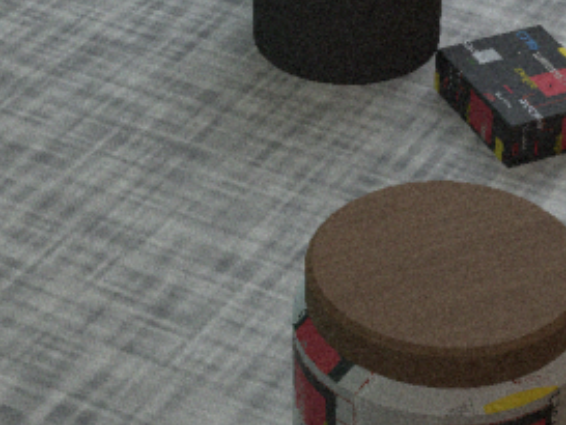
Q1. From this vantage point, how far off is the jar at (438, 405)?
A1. 53 centimetres

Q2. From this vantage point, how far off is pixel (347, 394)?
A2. 54 centimetres

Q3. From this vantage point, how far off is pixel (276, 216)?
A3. 77 centimetres

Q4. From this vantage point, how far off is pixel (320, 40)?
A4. 83 centimetres

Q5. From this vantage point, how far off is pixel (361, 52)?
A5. 83 centimetres

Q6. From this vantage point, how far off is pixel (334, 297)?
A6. 54 centimetres

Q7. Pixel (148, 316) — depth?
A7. 72 centimetres

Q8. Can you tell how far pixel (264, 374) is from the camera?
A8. 69 centimetres

